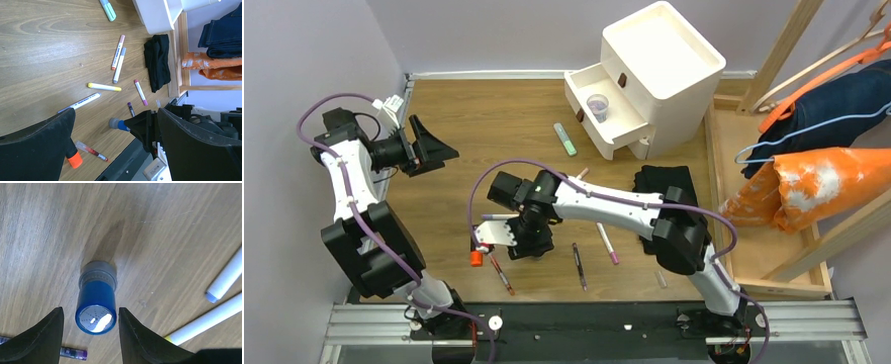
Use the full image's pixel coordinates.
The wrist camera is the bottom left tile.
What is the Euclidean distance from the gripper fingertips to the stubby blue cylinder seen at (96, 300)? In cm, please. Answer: The gap is 1.5 cm.
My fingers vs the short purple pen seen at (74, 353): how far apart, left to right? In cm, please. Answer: Roughly 2.1 cm to the left.
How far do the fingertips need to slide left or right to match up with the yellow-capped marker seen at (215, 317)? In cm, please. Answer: Best guess: 11.6 cm to the right.
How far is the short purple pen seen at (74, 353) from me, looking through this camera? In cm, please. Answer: Roughly 23.5 cm from the viewpoint.
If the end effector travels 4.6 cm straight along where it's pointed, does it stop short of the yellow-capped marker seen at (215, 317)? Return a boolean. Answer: false
